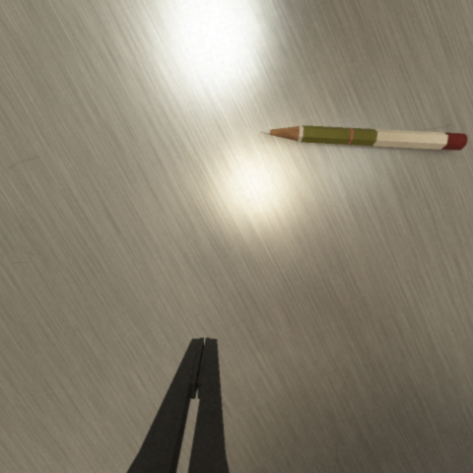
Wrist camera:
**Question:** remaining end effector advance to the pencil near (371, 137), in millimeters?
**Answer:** 70

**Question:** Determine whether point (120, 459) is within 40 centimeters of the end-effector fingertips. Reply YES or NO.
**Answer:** YES

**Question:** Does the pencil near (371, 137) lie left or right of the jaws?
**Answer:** right

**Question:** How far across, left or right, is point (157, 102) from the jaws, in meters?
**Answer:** 0.035 left

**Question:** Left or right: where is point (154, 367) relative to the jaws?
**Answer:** left

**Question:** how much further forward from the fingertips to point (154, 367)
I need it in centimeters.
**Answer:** 7.7

